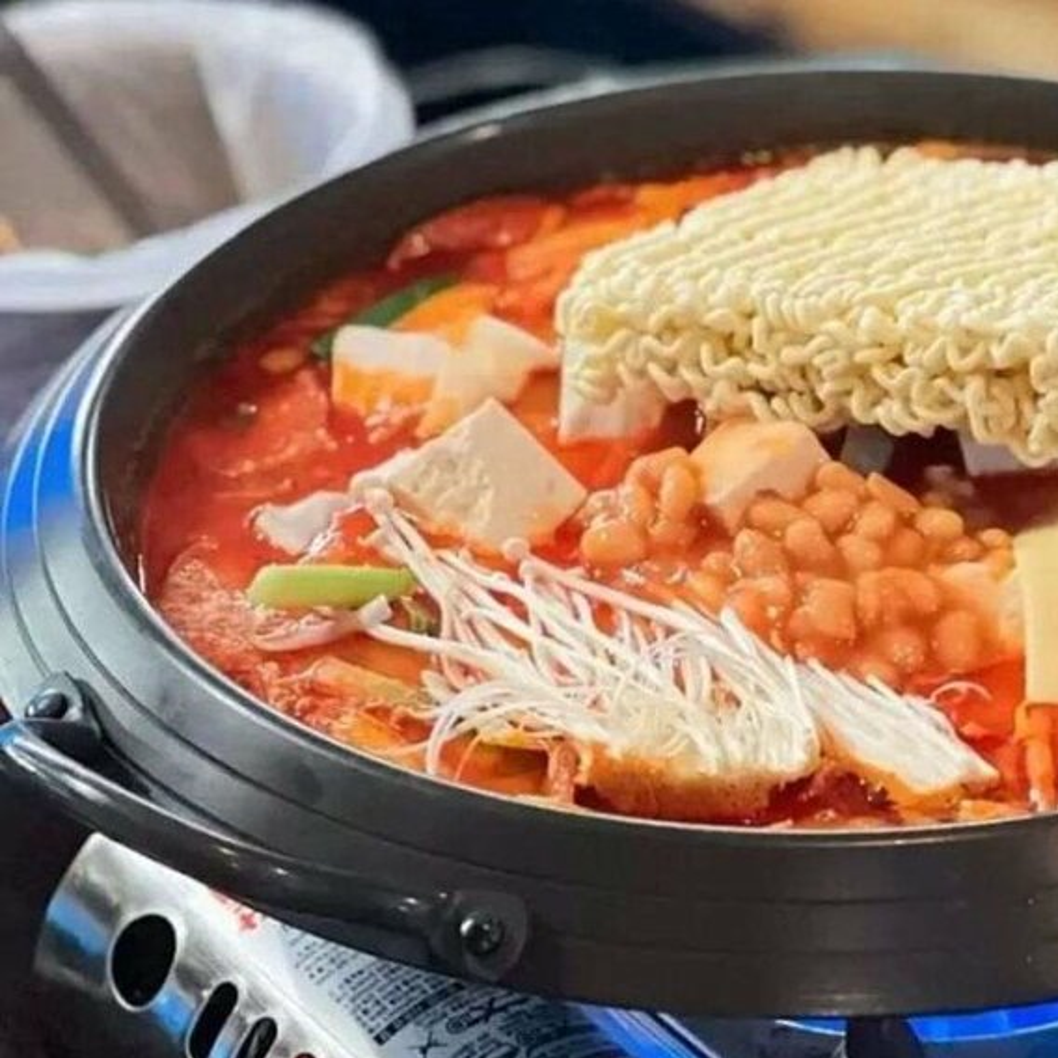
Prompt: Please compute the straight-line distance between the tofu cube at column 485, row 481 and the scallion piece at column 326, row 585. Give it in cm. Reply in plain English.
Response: The straight-line distance between the tofu cube at column 485, row 481 and the scallion piece at column 326, row 585 is 3.6 cm.

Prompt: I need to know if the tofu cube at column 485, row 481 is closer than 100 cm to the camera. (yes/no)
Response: Yes

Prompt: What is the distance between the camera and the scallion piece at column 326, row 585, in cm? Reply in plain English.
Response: The distance from the camera to the scallion piece at column 326, row 585 is 61.4 cm.

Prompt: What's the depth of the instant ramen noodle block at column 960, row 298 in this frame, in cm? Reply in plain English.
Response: The instant ramen noodle block at column 960, row 298 is at a depth of 63.2 cm.

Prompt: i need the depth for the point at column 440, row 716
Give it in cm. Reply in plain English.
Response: The point at column 440, row 716 is at a depth of 58.8 cm.

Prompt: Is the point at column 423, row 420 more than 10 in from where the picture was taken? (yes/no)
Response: Yes

